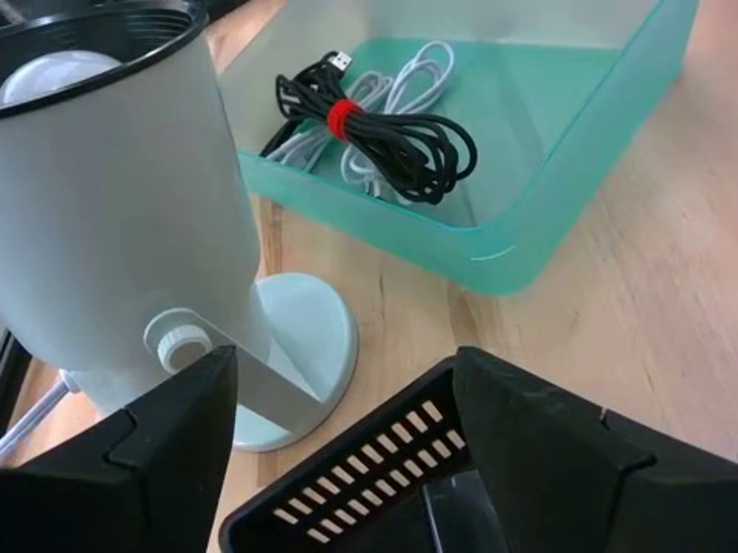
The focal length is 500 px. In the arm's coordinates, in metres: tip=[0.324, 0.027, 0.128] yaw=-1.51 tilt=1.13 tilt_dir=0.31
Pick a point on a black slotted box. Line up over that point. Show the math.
Black slotted box: pixel (368, 453)
Where the gripper would land: (458, 494)
Offset right in the image ≈ -0.025 m
Offset up in the image ≈ 0.014 m
Image right, in the arm's axes = (cos(yaw), sin(yaw)) = (cos(-1.51), sin(-1.51)) = (0.061, -0.998)
Image up, in the arm's axes = (-sin(yaw), cos(yaw)) = (0.998, 0.061)
Move = offset right * image right + offset up * image up = -0.025 * (0.061, -0.998) + 0.014 * (0.998, 0.061) = (0.012, 0.026) m
New position = tip + move = (0.324, 0.027) + (0.012, 0.026) = (0.336, 0.053) m
Length of the move = sqrt(0.012^2 + 0.026^2) = 0.029 m
Lined up to begin with (within 0.02 m)? 0.029 >= 0.02, so no
